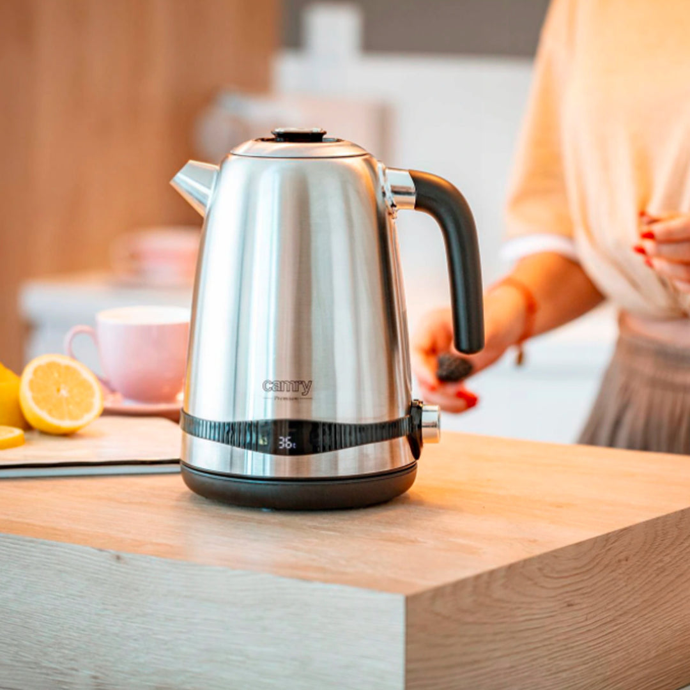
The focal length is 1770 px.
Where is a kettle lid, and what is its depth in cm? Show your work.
Location: (298, 145)
Endpoints: (236, 146), (365, 152)
Span in pixels = sqrt((365 - 236)^2 + (152 - 146)^2) = 129 px
Physical span ≈ 9.0 cm
Depth = focal length * physical span / span in pixels = 1770 * 9.0 / 129 = 123.5 cm
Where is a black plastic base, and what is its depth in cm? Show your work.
Location: (301, 489)
Endpoints: (184, 483), (406, 489)
Span in pixels = sqrt((406 - 184)^2 + (489 - 483)^2) = 222 px
Physical span ≈ 15.3 cm
Depth = focal length * physical span / span in pixels = 1770 * 15.3 / 222 = 122.0 cm
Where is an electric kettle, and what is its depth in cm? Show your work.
Location: (312, 324)
Endpoints: (292, 506), (328, 137)
Span in pixels = sqrt((328 - 292)^2 + (506 - 137)^2) = 371 px
Physical span ≈ 25.4 cm
Depth = focal length * physical span / span in pixels = 1770 * 25.4 / 371 = 121.2 cm
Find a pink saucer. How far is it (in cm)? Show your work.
Location: (140, 407)
Endpoints: (103, 403), (179, 411)
Span in pixels = sqrt((179 - 103)^2 + (411 - 403)^2) = 76 px
Physical span ≈ 6.5 cm
Depth = focal length * physical span / span in pixels = 1770 * 6.5 / 76 = 151.4 cm
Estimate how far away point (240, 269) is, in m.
1.211
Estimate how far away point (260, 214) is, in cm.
120.7
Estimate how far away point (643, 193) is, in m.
1.724
